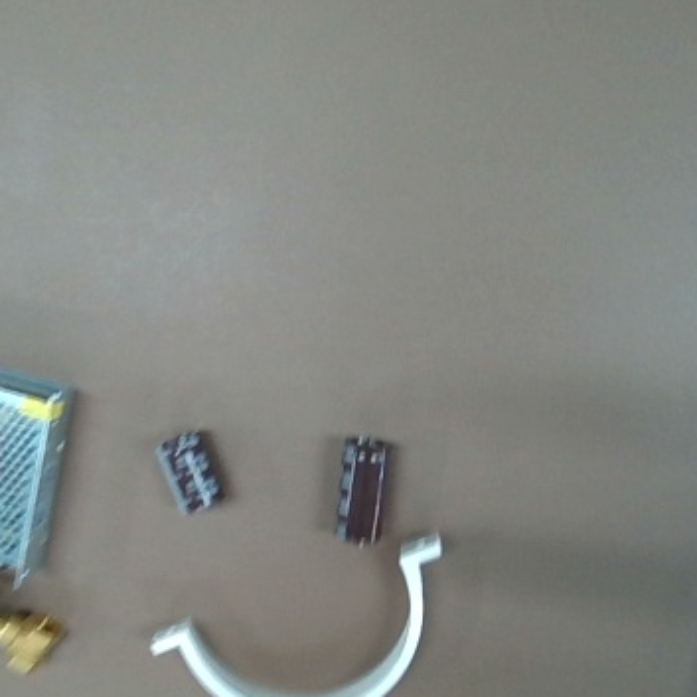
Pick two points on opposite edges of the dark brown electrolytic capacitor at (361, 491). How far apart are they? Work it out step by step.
Actual size ≈ 6.6 cm
Endpoints: (357, 544), (367, 437)
Size in the image = √((367 - 357)² + (544 - 437)²) = 107 px
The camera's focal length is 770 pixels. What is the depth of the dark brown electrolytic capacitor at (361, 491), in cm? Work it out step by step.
Distance = focal length · actual size / size in the image = 770 · 6.6 / 107 = 47.5 cm
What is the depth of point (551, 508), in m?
0.48
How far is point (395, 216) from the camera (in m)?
0.45
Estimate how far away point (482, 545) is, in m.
0.49
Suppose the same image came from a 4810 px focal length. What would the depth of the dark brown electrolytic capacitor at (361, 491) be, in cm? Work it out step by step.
Distance = focal length · actual size / size in the image = 4810 · 6.6 / 107 = 296.7 cm
